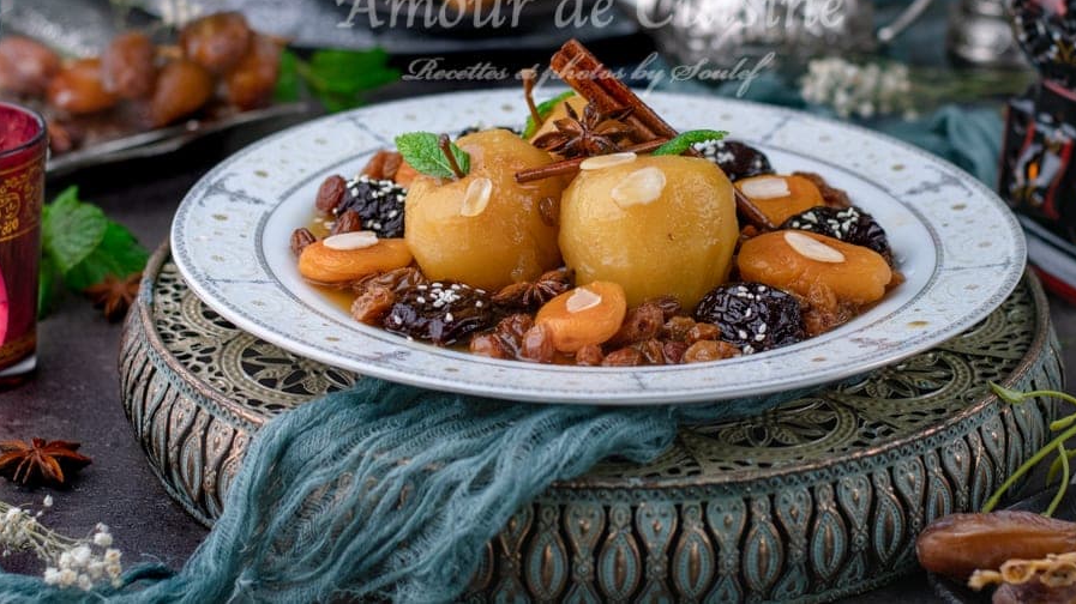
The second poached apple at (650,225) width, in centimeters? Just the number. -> 5.4
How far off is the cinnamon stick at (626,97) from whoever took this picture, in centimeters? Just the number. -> 74.4
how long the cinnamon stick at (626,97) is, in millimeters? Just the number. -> 87
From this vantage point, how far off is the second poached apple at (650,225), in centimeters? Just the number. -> 70.7
